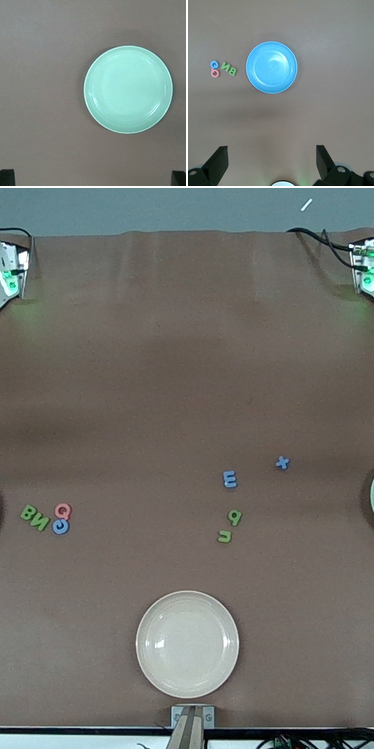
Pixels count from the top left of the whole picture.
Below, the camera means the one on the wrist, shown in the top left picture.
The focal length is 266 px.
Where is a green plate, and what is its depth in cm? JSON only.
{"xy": [128, 89], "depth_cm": 61.8}
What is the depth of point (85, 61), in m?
0.614
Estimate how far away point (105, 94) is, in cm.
61.8
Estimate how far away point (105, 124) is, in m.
0.610
